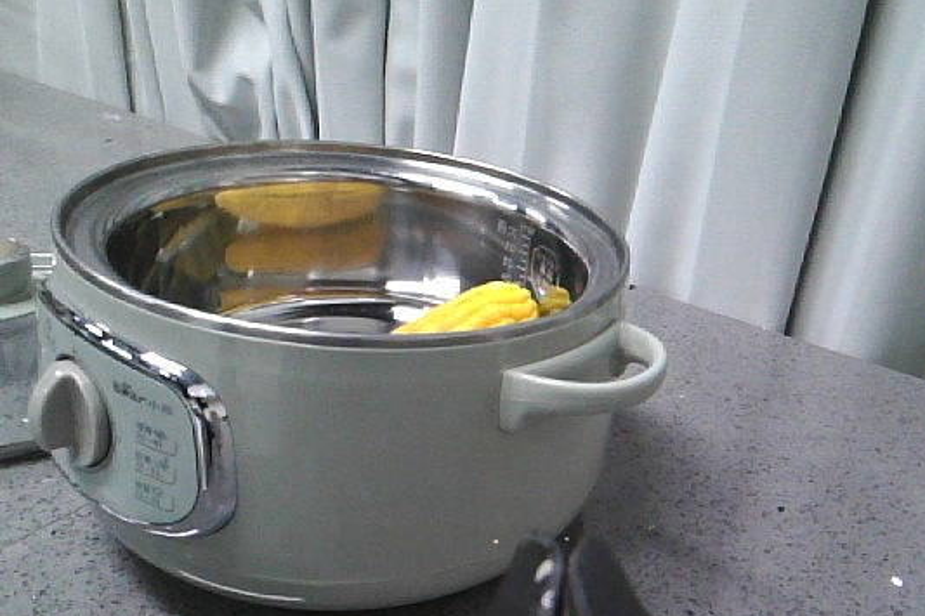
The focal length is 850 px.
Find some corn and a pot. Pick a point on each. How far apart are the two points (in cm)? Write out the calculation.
Corn: at (485, 308), depth ≈ 41.3 cm
Pot: at (332, 405), depth ≈ 28.5 cm
Gap across the image ≈ 5.7 cm
Depth gap = 41.3 - 28.5 = 12.8 cm
Total distance = √(gap across the image² + depth gap²) = √(5.7² + 12.8²) = 14.0 cm
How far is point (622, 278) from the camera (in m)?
0.35
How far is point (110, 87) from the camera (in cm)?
97.1
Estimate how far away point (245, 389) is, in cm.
28.2
